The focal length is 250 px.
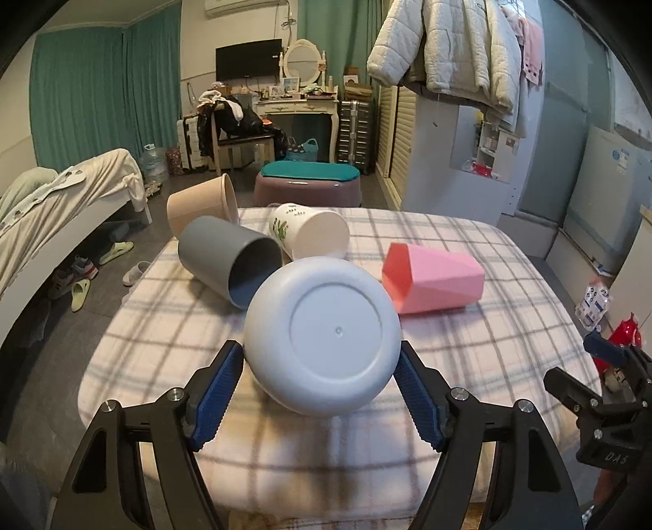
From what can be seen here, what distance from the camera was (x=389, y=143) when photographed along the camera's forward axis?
5.427 ft

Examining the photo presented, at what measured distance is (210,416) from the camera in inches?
2.72

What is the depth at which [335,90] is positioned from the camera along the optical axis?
6.164 ft

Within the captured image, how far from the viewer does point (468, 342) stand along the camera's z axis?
8.00 inches

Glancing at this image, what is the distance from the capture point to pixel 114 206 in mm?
1091

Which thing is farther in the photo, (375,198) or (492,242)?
(375,198)

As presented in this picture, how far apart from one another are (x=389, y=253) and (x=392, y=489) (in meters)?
0.21

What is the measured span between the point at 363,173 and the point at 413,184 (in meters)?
1.21

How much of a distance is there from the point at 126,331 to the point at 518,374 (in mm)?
396

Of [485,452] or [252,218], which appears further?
[252,218]

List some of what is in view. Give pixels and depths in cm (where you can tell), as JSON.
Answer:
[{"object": "purple stool", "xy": [308, 183], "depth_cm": 66.5}, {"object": "pale blue-white cup", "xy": [324, 336], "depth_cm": 9.3}, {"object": "pink faceted cup", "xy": [434, 279], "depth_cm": 19.8}, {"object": "bed", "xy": [61, 212]}, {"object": "grey cup", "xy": [228, 259], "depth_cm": 19.9}, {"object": "white printed cup", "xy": [312, 232], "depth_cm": 25.0}]

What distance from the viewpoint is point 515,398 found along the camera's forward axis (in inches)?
5.96

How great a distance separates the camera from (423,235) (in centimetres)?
35.0

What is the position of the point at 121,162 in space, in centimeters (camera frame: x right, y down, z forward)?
(-117.9, -69.8, 104.1)

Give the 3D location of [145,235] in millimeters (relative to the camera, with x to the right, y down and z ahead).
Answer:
(-1127, -283, 1350)

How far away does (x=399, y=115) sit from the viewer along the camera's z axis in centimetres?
144.3

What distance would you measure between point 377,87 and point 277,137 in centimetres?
125.7

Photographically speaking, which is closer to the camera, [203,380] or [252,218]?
[203,380]
